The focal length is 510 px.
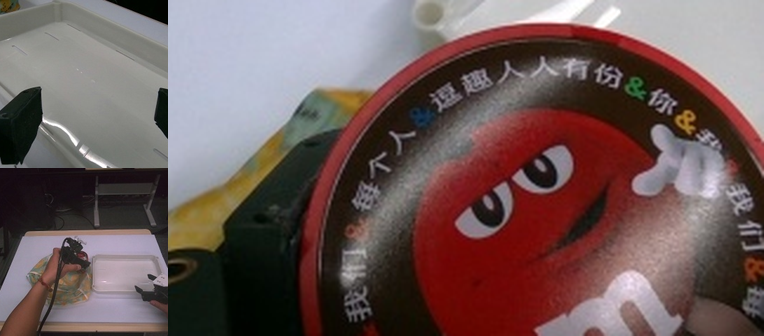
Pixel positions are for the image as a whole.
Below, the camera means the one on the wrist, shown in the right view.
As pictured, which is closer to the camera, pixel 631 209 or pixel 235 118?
pixel 631 209

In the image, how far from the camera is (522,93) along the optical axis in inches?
2.75

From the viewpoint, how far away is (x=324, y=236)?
0.070m

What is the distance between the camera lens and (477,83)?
0.070 meters

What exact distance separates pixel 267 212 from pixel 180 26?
0.248 meters

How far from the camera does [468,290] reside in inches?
2.72

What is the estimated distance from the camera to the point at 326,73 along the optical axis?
0.862 feet

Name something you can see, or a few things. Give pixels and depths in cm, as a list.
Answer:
- white table [218, 1]: 27.6 cm
- round red-rimmed tin [556, 221]: 6.9 cm

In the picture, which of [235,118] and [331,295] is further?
[235,118]

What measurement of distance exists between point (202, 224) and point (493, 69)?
10.3cm

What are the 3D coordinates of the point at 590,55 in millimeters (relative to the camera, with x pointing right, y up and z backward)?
(17, 16, -70)

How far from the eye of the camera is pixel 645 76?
0.228 feet

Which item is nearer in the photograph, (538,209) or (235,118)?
(538,209)

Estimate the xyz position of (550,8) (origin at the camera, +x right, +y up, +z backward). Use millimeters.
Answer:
(45, 85, -265)

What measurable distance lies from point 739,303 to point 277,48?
0.255m

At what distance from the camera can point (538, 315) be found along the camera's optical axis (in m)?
0.068

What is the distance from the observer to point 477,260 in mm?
69

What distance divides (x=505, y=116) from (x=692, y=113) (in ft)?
0.085
